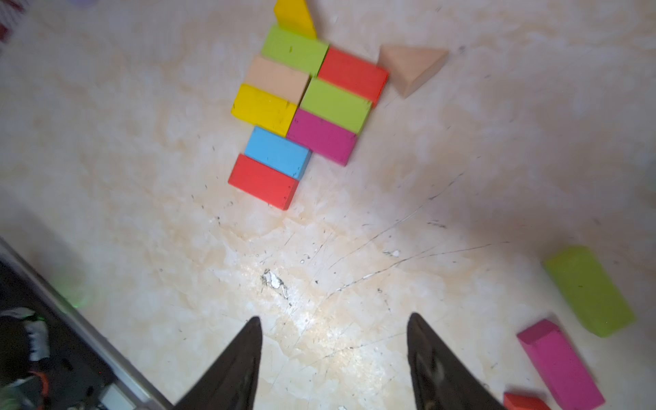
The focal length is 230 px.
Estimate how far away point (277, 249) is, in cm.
22.4
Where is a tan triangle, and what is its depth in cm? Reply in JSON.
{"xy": [412, 68], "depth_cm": 18.9}
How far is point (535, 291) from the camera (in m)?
0.199
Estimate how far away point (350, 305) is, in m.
0.214
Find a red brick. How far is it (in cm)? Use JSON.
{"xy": [262, 181], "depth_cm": 21.3}
